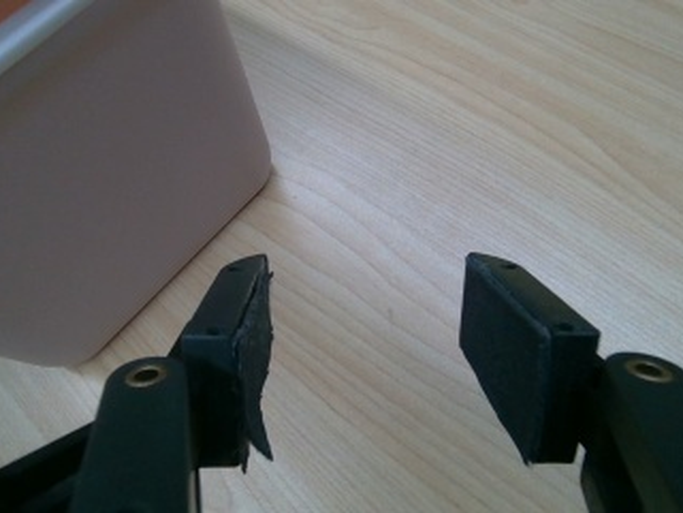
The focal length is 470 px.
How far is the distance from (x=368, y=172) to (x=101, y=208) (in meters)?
0.125

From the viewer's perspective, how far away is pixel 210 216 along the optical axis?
0.690 feet

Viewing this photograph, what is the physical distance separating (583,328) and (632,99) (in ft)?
0.720

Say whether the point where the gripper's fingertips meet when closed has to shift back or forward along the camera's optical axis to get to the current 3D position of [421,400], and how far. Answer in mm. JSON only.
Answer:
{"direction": "forward", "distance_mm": 76}

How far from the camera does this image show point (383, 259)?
0.703 feet

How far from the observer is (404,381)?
7.57 inches

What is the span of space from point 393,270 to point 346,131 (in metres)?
0.082

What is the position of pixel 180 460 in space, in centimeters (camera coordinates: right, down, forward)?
(-1.8, 2.3, 5.1)

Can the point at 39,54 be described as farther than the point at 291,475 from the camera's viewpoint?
No

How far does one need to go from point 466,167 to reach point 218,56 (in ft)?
0.421

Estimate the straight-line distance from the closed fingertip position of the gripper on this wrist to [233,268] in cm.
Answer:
3.2

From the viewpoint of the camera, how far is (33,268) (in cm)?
15.0

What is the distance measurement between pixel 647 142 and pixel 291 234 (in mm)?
178

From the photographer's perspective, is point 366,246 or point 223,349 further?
point 366,246

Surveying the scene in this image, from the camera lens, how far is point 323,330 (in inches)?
8.02

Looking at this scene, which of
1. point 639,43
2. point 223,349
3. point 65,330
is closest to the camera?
point 223,349

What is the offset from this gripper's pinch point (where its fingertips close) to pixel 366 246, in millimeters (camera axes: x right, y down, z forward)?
(6, -11, 105)

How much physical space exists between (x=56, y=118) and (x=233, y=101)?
68mm

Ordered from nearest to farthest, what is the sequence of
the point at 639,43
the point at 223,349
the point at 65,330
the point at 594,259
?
the point at 223,349 < the point at 65,330 < the point at 594,259 < the point at 639,43

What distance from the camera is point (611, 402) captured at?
6.5cm

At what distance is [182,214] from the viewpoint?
19.5 cm

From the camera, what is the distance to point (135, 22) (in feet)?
0.416

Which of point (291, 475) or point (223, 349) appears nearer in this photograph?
point (223, 349)

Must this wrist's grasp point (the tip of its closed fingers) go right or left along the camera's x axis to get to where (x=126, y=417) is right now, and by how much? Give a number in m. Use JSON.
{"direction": "left", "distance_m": 0.032}

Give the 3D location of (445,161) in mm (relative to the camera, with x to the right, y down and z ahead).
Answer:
(51, -47, 233)

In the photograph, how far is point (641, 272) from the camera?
0.202m

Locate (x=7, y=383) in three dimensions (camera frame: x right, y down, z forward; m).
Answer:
(-0.154, 0.059, 0.208)
